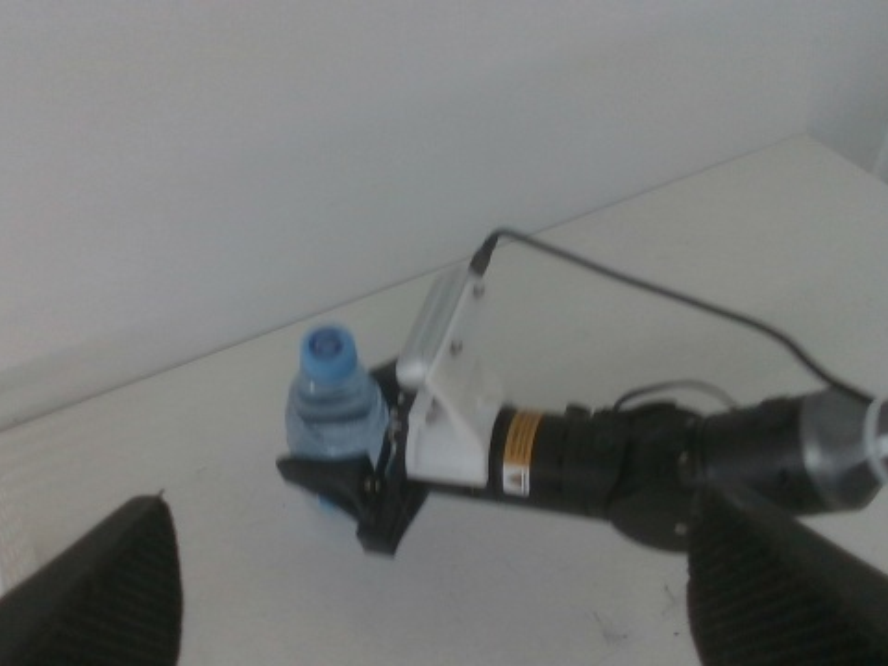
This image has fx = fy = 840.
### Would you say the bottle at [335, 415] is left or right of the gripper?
left

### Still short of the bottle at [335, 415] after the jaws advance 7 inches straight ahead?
Yes.

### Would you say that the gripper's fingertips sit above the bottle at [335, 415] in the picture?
No.

